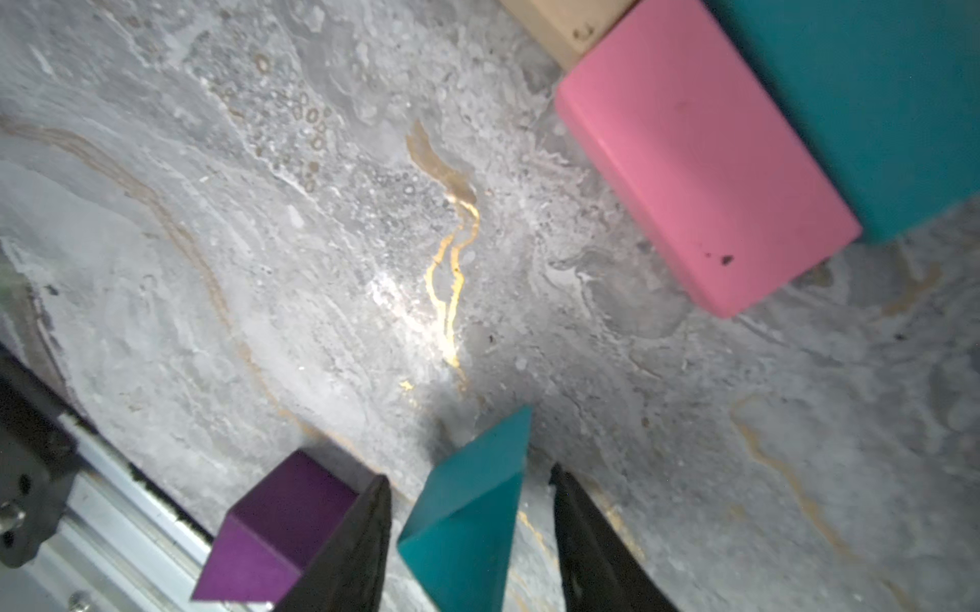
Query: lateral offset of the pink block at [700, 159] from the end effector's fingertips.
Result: Just about 4.7 cm to the right.
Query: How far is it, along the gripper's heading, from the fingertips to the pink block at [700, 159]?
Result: Estimated 1.5 cm.
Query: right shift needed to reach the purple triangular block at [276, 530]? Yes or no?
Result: no
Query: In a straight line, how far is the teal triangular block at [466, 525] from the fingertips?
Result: Looks like 1.4 cm.
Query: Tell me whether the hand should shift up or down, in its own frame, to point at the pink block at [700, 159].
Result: Shift up.
